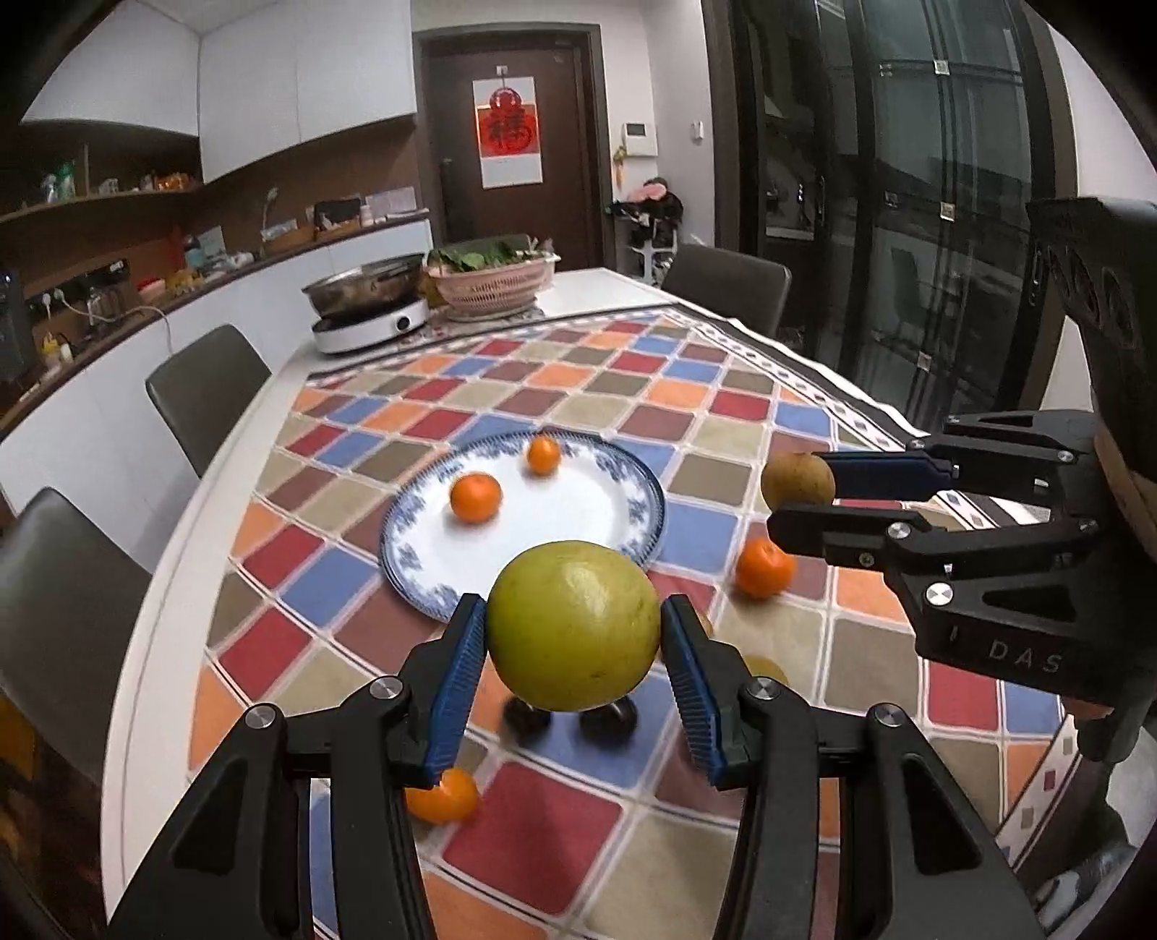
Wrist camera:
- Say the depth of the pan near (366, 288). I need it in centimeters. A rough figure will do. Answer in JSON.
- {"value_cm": 68}
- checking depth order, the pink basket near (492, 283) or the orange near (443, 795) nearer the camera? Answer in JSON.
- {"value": "orange"}
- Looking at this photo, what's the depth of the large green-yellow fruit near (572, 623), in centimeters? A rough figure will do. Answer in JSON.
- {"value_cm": 9}
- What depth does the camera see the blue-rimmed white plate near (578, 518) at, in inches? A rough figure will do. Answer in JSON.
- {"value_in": 13}
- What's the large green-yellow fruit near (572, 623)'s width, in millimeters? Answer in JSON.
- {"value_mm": 42}
